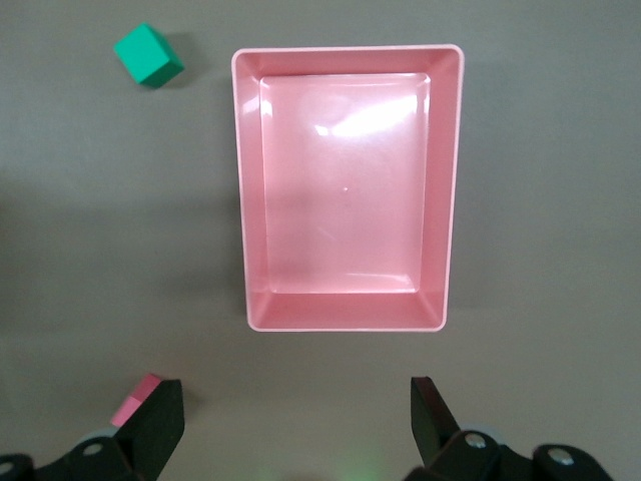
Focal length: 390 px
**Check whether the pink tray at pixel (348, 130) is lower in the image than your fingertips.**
No.

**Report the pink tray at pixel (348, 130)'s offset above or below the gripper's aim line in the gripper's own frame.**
That's 16.4 cm up, gripper frame.

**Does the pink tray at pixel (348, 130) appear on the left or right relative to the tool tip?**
Right!

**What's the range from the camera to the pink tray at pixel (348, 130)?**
Around 50.7 cm.

